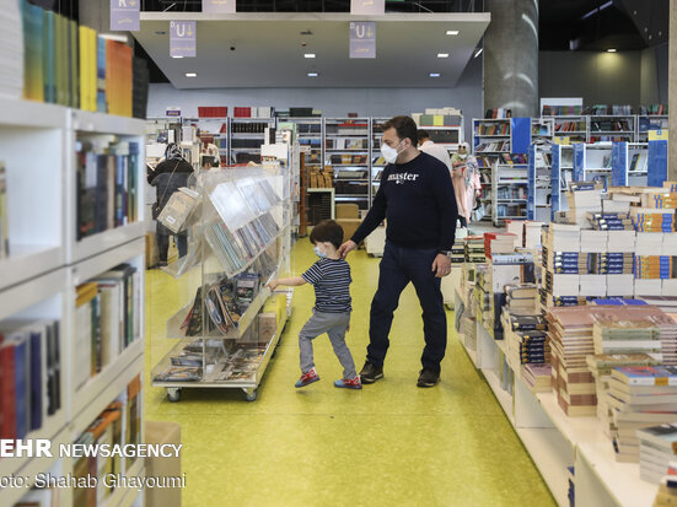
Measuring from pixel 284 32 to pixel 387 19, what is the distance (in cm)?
211

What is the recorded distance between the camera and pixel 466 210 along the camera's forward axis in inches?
361

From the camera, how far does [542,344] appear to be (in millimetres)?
3364

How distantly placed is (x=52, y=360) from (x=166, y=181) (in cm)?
648

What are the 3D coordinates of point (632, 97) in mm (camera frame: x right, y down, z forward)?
(8243, -4381, 19395)

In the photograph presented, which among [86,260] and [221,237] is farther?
[221,237]

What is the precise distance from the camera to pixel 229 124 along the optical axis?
54.1 feet

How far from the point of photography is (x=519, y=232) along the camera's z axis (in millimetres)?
5226

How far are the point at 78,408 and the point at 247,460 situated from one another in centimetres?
177

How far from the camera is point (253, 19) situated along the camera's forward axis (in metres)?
12.3

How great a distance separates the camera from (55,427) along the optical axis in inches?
59.7

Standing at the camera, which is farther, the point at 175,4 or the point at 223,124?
the point at 223,124

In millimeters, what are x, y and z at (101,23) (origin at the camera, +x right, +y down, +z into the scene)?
(-5166, -5006, 14959)

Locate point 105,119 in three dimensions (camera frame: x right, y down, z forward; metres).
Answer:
(-0.60, -0.34, 1.76)

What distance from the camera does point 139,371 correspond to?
2.15 metres

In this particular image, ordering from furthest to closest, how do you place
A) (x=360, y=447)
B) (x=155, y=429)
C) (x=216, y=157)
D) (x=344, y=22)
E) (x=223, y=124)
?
1. (x=223, y=124)
2. (x=344, y=22)
3. (x=216, y=157)
4. (x=360, y=447)
5. (x=155, y=429)

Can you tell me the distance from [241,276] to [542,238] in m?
2.18

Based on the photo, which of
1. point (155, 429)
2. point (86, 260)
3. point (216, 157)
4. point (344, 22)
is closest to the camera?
point (86, 260)

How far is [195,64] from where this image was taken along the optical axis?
16426 millimetres

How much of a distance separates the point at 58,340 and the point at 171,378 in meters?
2.68

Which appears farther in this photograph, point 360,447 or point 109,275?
point 360,447

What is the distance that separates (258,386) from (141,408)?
2257 mm

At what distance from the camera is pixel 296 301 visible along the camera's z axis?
7395 mm
